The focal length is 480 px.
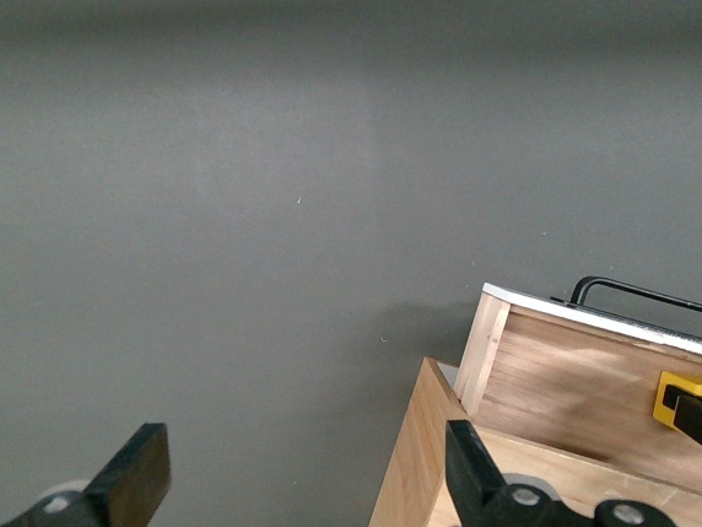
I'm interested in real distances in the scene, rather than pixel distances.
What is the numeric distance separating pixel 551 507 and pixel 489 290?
0.376 metres

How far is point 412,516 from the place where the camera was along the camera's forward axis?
45.8 cm

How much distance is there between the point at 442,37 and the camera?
570 millimetres

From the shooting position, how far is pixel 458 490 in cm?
13.5

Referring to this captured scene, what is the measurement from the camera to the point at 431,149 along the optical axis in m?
0.582

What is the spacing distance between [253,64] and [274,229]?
19.9 centimetres

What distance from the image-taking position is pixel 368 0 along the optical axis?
0.566 metres

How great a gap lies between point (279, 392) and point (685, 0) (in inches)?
26.63

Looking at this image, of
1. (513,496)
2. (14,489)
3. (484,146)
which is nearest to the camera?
(513,496)

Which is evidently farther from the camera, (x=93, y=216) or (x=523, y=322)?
(x=93, y=216)

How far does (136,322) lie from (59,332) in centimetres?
10.5

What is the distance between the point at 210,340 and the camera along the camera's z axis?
0.605 m

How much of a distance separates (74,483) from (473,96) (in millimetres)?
723

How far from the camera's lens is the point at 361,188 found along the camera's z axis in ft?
1.925

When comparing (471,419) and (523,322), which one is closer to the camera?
(471,419)

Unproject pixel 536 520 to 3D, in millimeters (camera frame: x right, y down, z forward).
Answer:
(39, 53, 98)

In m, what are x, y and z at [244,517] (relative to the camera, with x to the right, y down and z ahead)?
(-0.144, 0.343, 0.629)

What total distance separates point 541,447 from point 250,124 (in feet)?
1.530

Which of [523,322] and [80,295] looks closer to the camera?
[523,322]

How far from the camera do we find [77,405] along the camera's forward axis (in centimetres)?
61.4

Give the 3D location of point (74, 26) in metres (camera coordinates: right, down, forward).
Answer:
(-0.336, -0.288, 0.569)

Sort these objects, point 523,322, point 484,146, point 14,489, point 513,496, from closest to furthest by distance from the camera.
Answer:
point 513,496, point 523,322, point 484,146, point 14,489

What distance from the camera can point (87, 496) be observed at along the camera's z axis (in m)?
0.110
